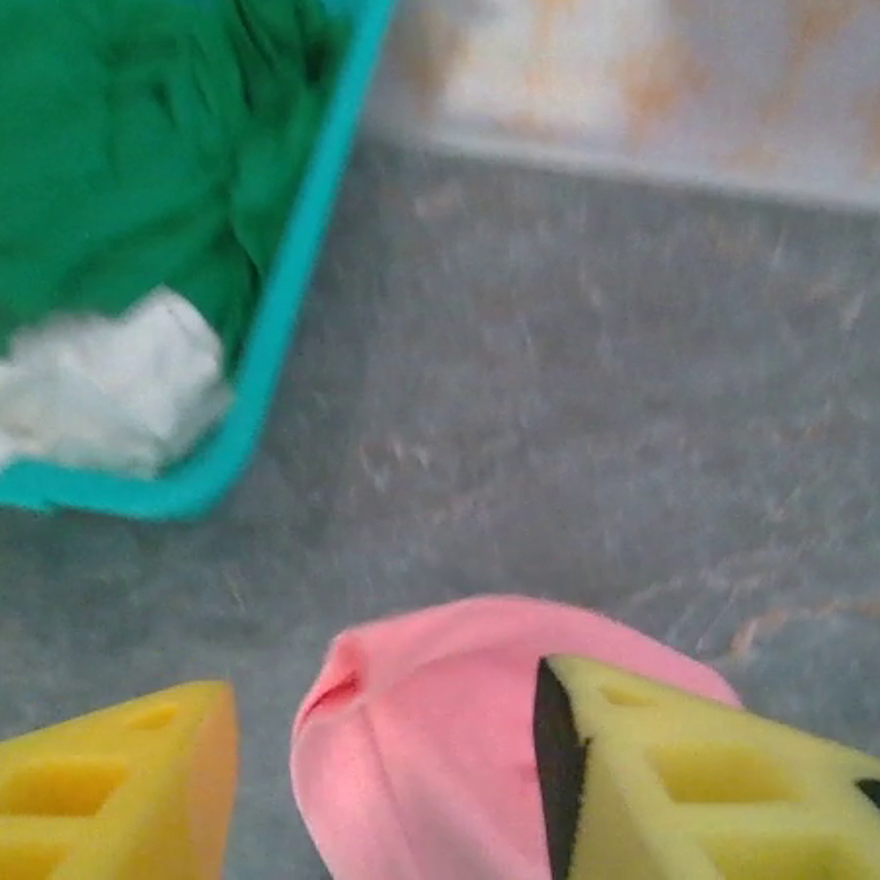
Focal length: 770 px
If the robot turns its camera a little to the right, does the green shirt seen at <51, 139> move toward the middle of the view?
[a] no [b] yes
[a] no

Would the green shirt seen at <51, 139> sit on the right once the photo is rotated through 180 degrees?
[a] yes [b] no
[a] yes

